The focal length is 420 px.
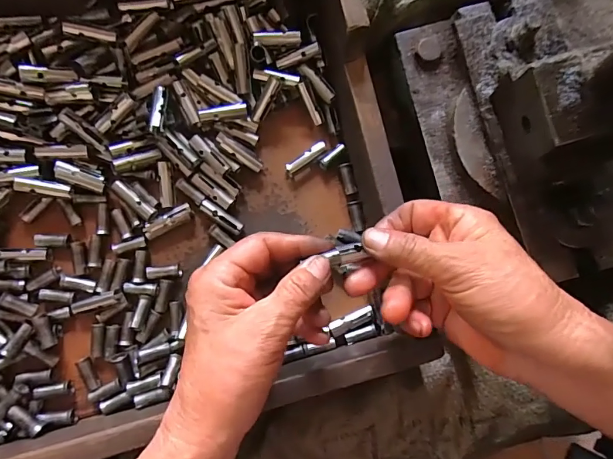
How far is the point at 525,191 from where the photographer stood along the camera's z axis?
28.8 centimetres

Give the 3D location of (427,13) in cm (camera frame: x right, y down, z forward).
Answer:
(9.5, -17.0, 32.8)

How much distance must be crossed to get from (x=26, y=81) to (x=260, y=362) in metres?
0.264

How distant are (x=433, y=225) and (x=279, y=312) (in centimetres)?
11.5

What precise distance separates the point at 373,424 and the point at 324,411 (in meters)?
0.038

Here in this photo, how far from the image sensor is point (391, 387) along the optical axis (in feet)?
1.081

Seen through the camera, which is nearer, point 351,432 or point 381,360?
point 381,360

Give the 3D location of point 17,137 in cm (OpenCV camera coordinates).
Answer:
(-21.9, -7.0, 31.7)

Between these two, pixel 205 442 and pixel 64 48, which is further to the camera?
pixel 64 48

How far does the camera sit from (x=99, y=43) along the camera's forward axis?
317mm

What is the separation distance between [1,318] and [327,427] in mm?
255

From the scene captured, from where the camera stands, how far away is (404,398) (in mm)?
327

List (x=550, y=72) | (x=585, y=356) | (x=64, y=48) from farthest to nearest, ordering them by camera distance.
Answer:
(x=64, y=48) → (x=550, y=72) → (x=585, y=356)

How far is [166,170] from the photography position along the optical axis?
1.081ft

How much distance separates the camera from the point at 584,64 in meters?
0.236

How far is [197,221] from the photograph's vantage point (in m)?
0.337

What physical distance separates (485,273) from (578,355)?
0.181ft

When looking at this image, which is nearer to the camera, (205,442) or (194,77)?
(205,442)

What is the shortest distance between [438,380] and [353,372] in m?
0.088

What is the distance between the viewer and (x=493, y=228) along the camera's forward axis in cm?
23.7

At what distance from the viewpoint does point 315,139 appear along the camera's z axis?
35.2cm

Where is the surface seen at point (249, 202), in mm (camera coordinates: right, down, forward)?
(-46, -22, 340)

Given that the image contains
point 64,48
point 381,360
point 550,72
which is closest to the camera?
point 550,72
